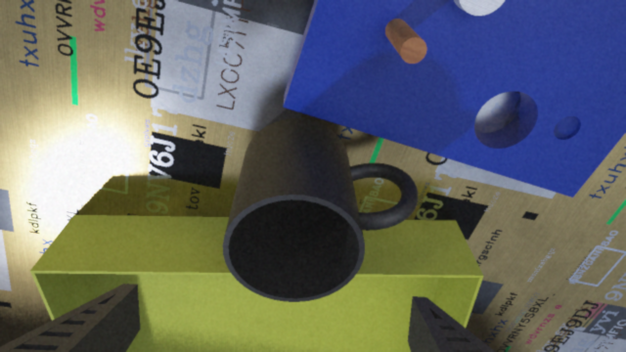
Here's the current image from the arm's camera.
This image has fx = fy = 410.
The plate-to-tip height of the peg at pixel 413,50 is 4 cm.
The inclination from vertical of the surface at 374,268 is 0 deg.
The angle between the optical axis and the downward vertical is 32 deg.
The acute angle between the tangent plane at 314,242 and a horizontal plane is 90 deg.
